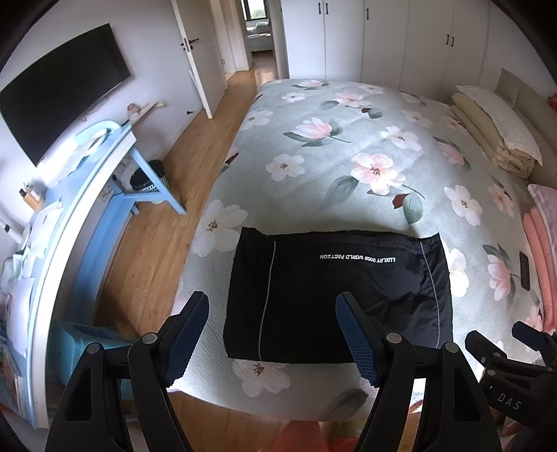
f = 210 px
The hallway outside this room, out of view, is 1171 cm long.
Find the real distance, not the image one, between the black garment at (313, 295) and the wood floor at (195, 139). approximately 193.9 cm
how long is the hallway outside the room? The hallway is 1171 cm long.
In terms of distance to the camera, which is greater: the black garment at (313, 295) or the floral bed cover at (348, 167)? the floral bed cover
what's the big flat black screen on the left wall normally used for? It's normally used for watching video or TV.
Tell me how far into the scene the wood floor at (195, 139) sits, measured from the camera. approximately 180.4 cm
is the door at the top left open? Yes, the door is open.
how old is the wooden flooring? Can't tell from the photo.
